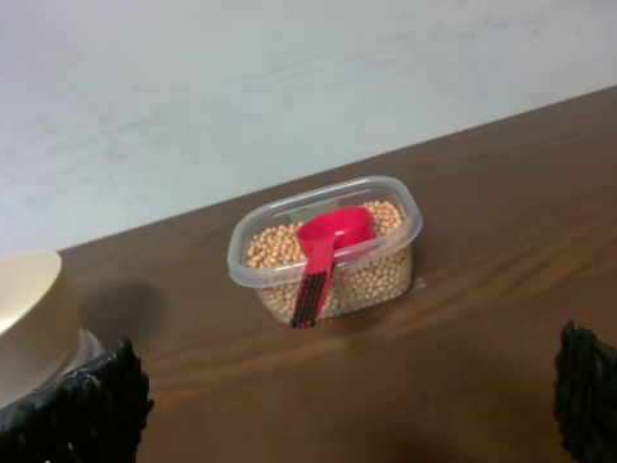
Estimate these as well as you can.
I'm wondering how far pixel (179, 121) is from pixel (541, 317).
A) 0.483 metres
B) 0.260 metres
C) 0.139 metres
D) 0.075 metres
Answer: A) 0.483 metres
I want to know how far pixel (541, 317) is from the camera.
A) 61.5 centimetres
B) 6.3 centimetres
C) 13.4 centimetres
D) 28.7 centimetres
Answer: D) 28.7 centimetres
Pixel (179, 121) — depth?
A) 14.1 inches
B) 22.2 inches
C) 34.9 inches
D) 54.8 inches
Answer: B) 22.2 inches
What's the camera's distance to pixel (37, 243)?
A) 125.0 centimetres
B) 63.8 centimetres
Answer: B) 63.8 centimetres
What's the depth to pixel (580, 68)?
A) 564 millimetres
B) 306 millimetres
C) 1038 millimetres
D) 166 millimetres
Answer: A) 564 millimetres
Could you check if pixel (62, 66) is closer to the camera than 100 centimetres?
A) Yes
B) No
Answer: A) Yes
